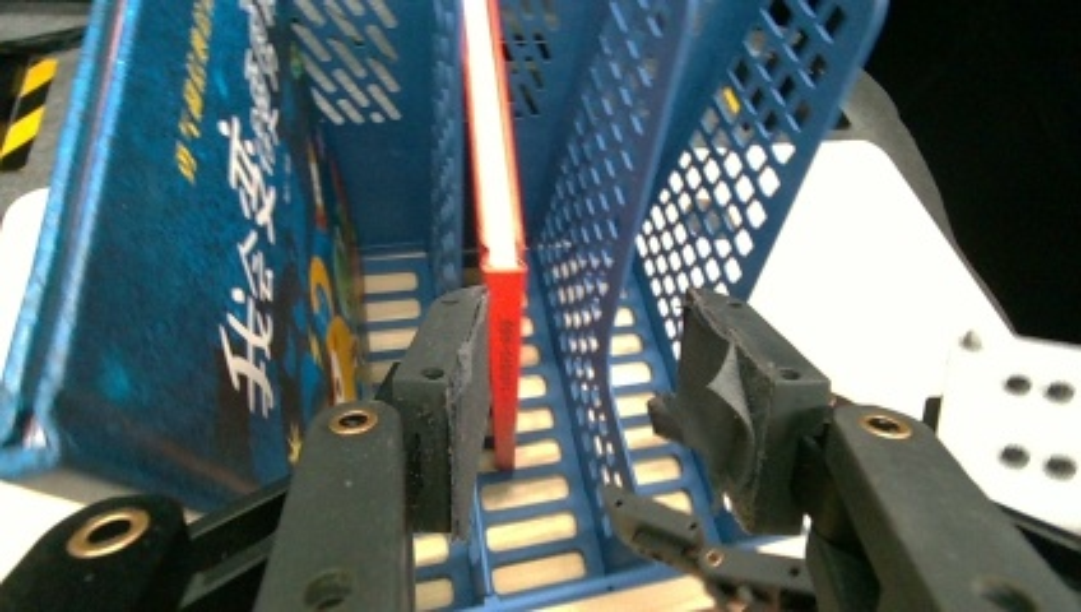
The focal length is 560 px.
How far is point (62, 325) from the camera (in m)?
0.071
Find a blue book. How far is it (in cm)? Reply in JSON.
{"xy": [184, 350], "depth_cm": 10.3}
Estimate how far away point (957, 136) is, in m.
1.208
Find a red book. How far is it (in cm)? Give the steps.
Position in the image: (498, 202)
Opposite edges: (477, 235), (520, 231)
Apparent span = √((520 − 477)² + (235 − 231)²) = 43 px
Real span ≈ 1.2 cm
Distance = focal length × real span / apparent span = 560 × 1.2 / 43 = 15.6 cm
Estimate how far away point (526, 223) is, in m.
0.416
